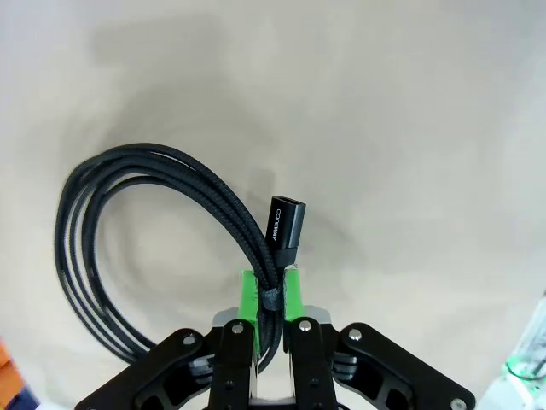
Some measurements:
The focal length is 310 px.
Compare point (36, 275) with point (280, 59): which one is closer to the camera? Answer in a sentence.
Comparing point (36, 275) with point (280, 59), the nearer to the camera is point (280, 59).

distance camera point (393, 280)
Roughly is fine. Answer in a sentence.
The estimated depth of point (393, 280) from the camera is 192 millimeters.

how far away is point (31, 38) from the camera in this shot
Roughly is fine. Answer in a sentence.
In this image, the depth of point (31, 38) is roughly 144 millimeters.

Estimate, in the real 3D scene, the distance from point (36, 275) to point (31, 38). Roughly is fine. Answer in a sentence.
A straight line from point (36, 275) to point (31, 38) would be 197 millimeters long.

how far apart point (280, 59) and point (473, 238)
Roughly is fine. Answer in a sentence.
From point (280, 59) to point (473, 238) it is 167 millimeters.

